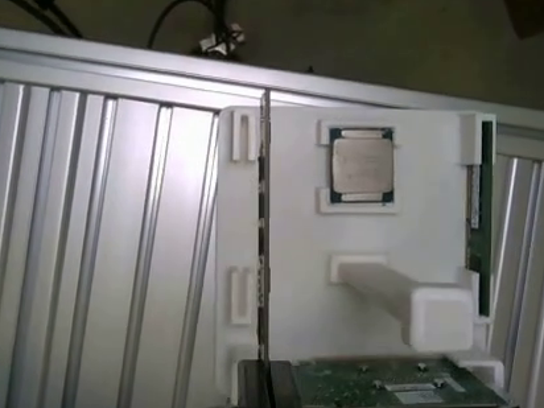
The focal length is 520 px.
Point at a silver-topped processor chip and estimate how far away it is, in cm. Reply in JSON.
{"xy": [362, 164], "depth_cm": 35.9}
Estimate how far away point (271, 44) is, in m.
1.220
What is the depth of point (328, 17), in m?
1.233
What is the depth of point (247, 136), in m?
0.349
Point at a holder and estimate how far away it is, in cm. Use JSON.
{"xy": [402, 254], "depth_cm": 37.2}
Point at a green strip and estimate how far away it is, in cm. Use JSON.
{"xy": [483, 189], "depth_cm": 35.5}
